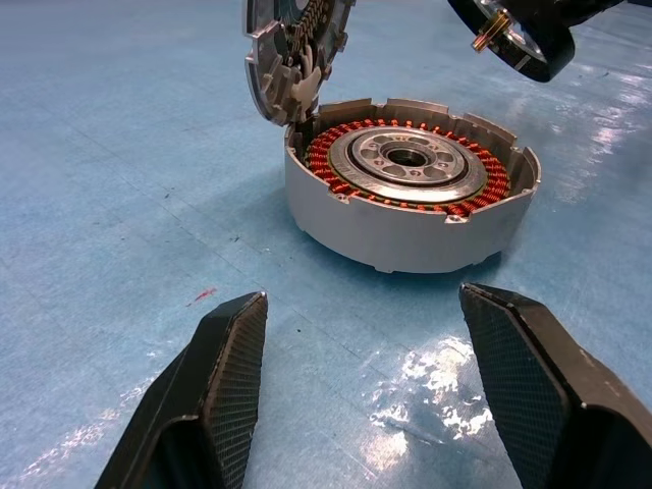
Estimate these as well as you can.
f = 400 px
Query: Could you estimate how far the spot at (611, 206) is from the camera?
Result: Roughly 19 cm
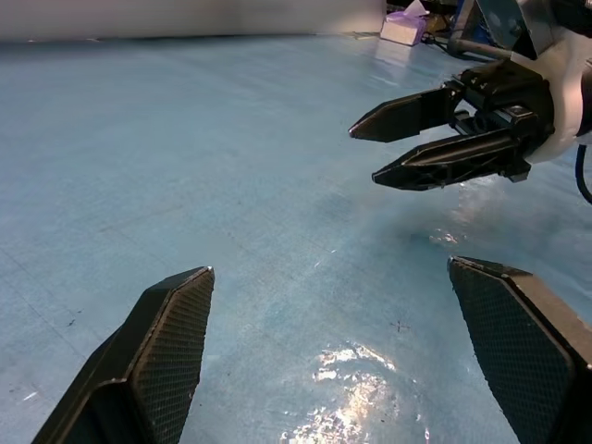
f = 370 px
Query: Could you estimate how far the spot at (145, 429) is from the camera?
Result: Roughly 6 cm
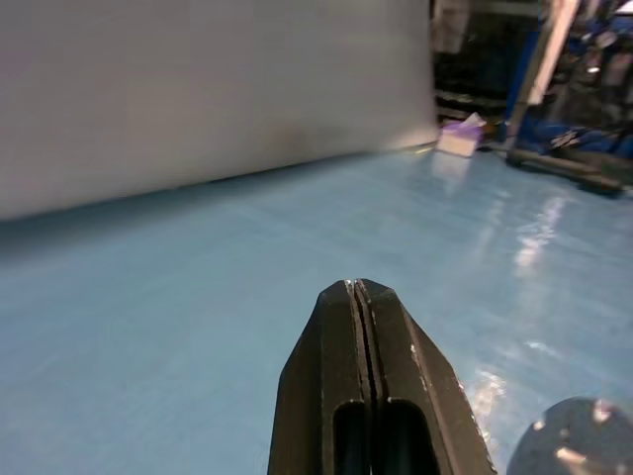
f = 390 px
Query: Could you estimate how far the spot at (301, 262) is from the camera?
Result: Roughly 39 cm
